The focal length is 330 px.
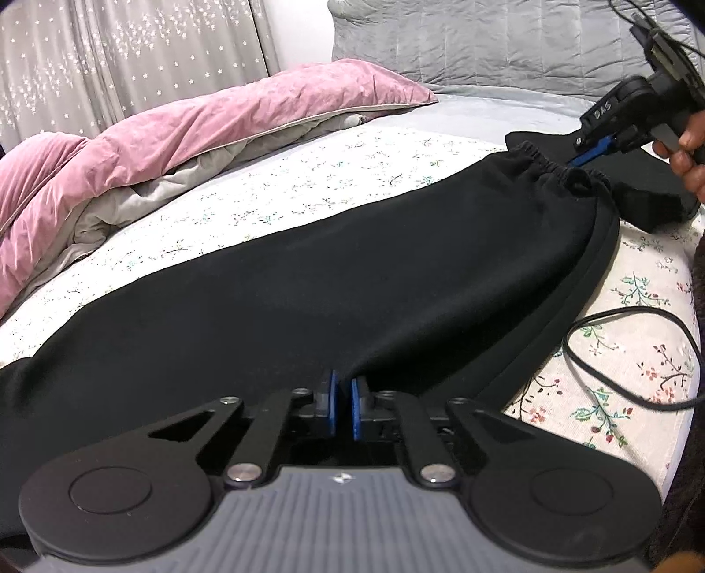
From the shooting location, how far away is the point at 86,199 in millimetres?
477

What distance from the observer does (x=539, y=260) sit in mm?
187

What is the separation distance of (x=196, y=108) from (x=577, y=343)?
826 millimetres

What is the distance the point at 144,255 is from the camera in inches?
15.69

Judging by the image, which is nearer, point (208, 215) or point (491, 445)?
point (491, 445)

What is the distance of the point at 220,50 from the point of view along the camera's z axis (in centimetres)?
166.2

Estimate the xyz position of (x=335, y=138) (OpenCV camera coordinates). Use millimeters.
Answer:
(-11, -379, 706)

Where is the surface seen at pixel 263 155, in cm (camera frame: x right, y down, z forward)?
(-18.6, -34.5, 72.2)

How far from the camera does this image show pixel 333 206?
1.265 feet

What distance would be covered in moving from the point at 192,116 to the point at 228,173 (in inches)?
7.06

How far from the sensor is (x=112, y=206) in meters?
0.523

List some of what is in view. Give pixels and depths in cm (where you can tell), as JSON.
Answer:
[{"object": "black cable", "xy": [601, 375]}, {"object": "floral bed sheet", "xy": [308, 176], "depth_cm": 50.8}, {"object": "pink duvet", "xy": [154, 146], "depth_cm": 55.6}, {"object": "grey quilted headboard", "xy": [484, 39], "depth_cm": 75.3}]

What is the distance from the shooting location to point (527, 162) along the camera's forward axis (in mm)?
300

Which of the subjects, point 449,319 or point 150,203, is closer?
point 449,319

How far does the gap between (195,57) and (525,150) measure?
2300 mm

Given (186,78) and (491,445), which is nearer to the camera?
(491,445)

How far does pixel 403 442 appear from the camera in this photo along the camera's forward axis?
2.80 inches

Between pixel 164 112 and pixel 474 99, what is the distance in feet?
3.077
